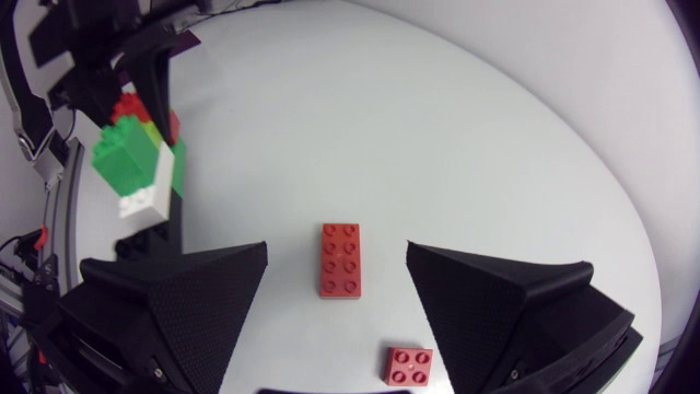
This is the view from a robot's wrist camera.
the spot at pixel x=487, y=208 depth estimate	24 centimeters
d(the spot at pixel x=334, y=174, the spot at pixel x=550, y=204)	29 centimeters
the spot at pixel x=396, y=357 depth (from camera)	15 centimeters
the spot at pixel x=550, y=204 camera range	25 centimeters
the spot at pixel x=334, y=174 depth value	27 centimeters
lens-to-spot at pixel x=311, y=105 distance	34 centimeters
